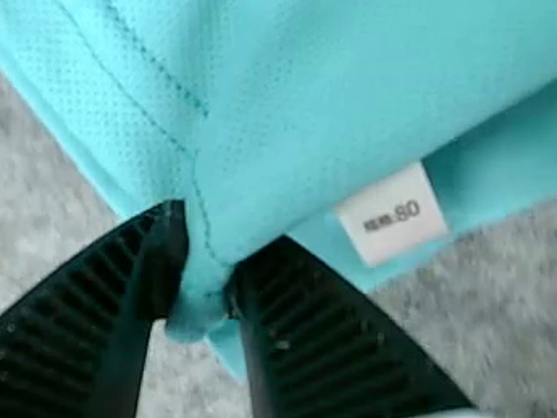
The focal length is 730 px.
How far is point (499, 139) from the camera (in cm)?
12.6
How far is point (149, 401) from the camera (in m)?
0.15
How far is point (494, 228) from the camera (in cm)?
13.6
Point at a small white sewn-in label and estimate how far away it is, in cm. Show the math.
Location: (393, 217)
Edge pixels: (350, 237), (435, 195)
Size in the image = √((435 - 350)² + (237 - 195)²) = 95 px
Physical size ≈ 1.6 cm
Depth = focal length × physical size / size in the image = 730 × 1.6 / 95 = 12.3 cm
